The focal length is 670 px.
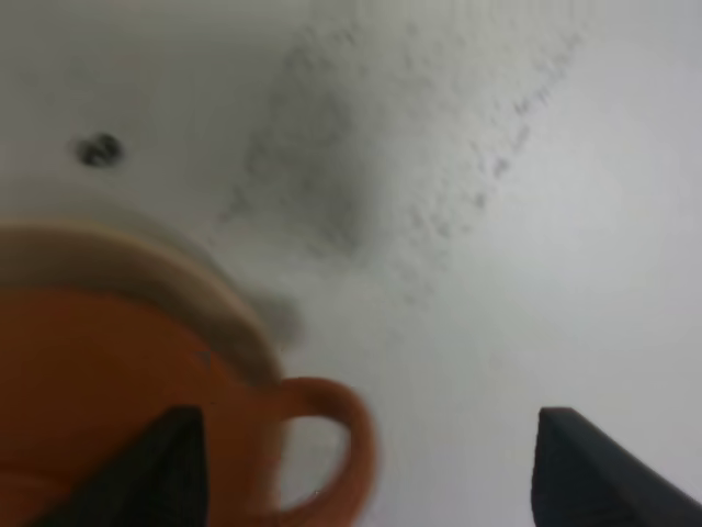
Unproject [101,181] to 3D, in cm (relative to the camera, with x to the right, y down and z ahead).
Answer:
(-6.0, -1.9, 16.3)

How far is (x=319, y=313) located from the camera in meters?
0.183

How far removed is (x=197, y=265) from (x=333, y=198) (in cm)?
4.0

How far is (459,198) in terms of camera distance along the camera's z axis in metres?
0.173

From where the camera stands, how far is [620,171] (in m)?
0.174

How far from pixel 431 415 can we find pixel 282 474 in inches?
1.91

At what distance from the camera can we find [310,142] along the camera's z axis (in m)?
0.163

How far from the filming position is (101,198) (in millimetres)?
164

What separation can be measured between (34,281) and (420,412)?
111 millimetres

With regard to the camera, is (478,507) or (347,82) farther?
(478,507)

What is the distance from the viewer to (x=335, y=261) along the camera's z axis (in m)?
0.177

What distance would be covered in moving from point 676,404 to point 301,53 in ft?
0.500

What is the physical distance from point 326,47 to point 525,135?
0.054 meters

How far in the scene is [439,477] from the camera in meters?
0.208

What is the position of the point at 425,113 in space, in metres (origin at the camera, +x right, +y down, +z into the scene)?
(0.019, -0.036, 0.163)

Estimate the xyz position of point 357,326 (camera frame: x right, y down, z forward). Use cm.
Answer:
(0.2, 1.9, 18.5)

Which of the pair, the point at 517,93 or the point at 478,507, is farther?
the point at 478,507

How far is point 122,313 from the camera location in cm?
15.4

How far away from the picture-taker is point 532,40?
0.158 meters
